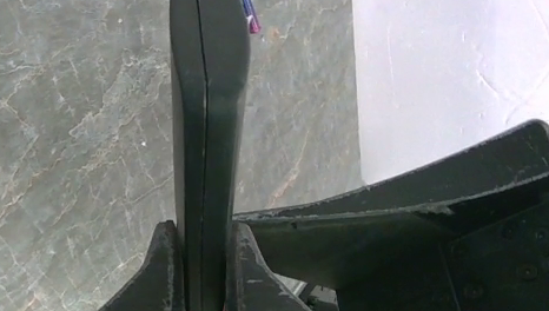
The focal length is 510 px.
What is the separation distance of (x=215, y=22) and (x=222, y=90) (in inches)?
0.59

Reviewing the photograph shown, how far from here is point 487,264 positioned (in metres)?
0.18

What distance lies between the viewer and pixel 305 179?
22.35 inches

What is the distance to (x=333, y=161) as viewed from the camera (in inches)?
25.81

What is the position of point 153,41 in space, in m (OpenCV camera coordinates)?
(-0.078, -0.073, 0.320)

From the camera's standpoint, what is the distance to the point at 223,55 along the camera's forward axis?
8.5 centimetres

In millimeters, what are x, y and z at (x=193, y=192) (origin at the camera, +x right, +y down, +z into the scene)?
(-15, 7, 95)

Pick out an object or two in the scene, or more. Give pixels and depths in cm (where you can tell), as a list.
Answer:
- blue battery (247, 7)
- remote control (209, 98): 8.2 cm

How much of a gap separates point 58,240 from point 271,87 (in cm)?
27.5

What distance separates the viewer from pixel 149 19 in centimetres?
31.6

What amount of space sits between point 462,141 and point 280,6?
37.0 centimetres

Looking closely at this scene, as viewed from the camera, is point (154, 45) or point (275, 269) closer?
point (275, 269)

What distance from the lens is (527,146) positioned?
171mm

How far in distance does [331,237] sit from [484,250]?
0.171 ft

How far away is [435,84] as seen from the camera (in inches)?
28.49

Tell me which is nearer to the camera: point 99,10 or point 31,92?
point 31,92

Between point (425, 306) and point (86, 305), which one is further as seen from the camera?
point (86, 305)

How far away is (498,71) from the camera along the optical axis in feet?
2.27
